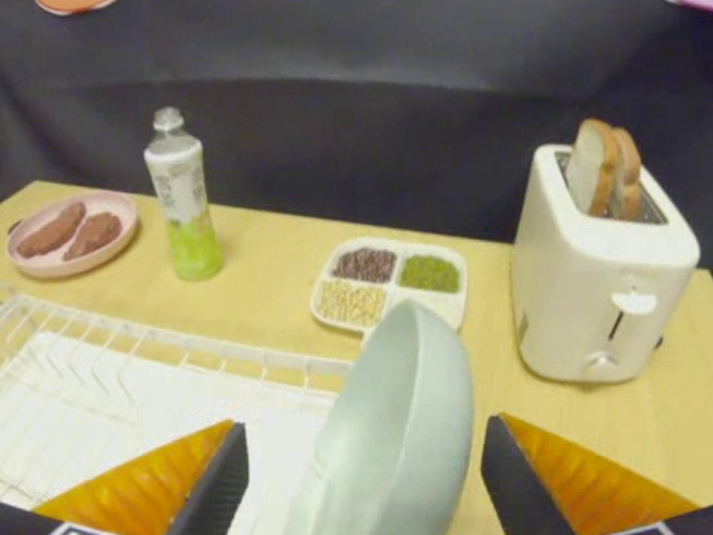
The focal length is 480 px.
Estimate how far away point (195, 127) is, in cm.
74.5
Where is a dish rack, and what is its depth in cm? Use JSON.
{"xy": [60, 400], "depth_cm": 36.5}
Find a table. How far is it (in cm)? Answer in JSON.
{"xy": [685, 409], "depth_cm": 36.5}
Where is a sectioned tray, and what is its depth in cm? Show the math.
Position in the image: (390, 282)
Opposite edges: (317, 278), (466, 300)
Size in pixels = sqrt((466 - 317)^2 + (300 - 278)^2) = 151 px
Actual size: about 17.1 cm
Depth = focal length * actual size / size in pixels = 480 * 17.1 / 151 = 54.4 cm
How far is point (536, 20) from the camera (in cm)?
55.5
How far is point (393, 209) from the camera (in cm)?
76.4
